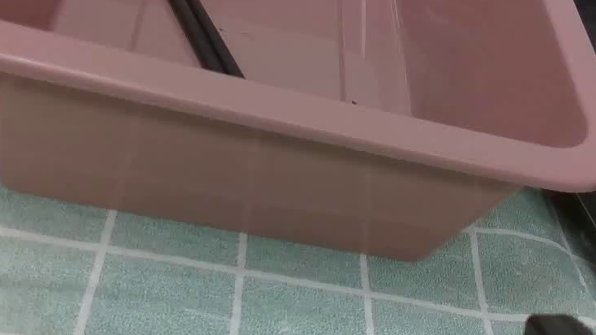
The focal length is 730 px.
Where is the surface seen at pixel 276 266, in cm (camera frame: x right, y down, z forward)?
(-0.8, 3.6, 26.6)

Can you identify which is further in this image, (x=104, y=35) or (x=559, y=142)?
(x=104, y=35)

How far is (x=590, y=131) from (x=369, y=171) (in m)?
0.070

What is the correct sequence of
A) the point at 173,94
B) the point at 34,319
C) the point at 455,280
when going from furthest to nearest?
the point at 455,280 → the point at 34,319 → the point at 173,94

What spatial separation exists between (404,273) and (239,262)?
6.5cm

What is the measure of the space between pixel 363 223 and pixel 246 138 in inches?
2.55

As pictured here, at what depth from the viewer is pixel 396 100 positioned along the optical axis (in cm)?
35.7

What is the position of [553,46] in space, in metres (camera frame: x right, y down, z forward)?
(0.090, -0.043, 0.258)

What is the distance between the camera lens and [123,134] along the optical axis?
0.703ft

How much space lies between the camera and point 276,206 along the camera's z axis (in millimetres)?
248

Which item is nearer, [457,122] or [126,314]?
[126,314]

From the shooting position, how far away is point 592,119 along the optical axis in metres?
0.229

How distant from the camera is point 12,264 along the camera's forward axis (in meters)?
0.237

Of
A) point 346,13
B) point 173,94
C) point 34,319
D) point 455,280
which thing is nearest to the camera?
point 173,94

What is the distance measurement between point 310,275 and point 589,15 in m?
0.284

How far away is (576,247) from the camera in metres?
0.316

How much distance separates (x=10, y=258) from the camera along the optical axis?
0.239 metres

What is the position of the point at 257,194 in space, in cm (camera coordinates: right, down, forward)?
(-1.3, 0.9, 24.1)

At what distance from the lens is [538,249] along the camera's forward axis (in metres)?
0.309

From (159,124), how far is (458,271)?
0.142m

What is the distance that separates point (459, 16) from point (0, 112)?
211 millimetres

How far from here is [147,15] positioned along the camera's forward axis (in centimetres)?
34.8

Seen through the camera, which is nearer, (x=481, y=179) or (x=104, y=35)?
(x=481, y=179)
